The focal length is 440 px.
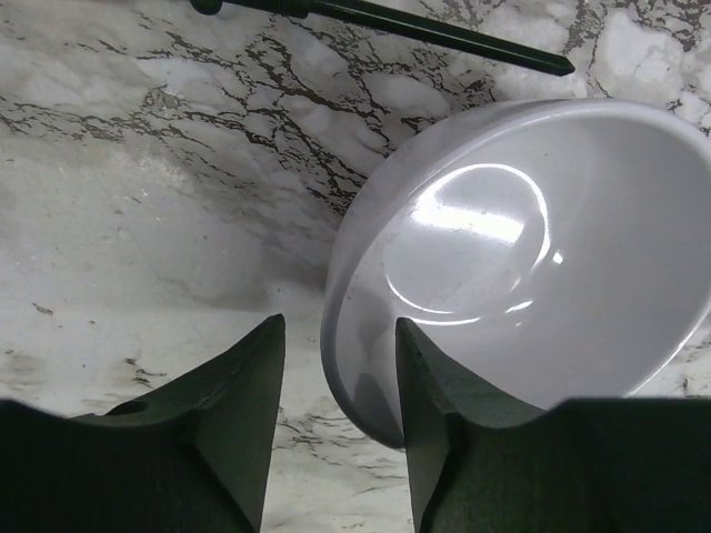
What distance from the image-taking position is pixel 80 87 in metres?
0.11

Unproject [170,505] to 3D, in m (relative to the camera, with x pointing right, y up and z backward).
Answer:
(-0.029, -0.035, -0.065)

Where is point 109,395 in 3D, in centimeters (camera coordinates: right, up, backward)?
(-9.5, -4.7, -16.5)

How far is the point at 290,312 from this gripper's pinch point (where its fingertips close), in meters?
0.02

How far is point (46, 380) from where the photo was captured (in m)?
0.15

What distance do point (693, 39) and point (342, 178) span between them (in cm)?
11.8

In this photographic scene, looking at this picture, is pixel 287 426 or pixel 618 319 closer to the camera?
pixel 618 319

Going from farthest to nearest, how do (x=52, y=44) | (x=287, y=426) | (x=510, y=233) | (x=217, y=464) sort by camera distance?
1. (x=287, y=426)
2. (x=510, y=233)
3. (x=52, y=44)
4. (x=217, y=464)

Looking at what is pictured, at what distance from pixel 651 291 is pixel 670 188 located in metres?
0.03

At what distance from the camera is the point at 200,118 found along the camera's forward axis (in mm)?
119

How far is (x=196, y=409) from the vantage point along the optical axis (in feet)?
0.24

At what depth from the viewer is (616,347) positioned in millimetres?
138

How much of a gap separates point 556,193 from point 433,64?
5.7 cm

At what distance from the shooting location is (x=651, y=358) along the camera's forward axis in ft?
0.43

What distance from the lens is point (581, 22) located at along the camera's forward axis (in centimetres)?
12.6

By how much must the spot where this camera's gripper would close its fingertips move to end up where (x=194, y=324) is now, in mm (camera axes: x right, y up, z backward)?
(-52, 0, -6)

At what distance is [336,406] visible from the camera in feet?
0.63

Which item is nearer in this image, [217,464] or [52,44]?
[217,464]

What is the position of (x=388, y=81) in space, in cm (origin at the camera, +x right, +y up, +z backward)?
(0.8, 5.4, -12.4)

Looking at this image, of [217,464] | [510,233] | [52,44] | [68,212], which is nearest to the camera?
[217,464]

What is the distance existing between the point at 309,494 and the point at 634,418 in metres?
0.22

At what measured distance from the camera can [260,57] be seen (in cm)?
11.5

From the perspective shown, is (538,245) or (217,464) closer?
(217,464)

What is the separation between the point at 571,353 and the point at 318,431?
11.4 centimetres

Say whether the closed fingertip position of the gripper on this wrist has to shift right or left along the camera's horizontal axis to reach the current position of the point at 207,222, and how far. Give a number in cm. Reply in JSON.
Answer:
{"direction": "left", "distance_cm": 4.1}

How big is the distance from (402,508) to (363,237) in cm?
21.5

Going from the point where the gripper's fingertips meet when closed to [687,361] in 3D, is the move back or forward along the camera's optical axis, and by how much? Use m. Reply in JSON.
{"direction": "forward", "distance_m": 0.077}
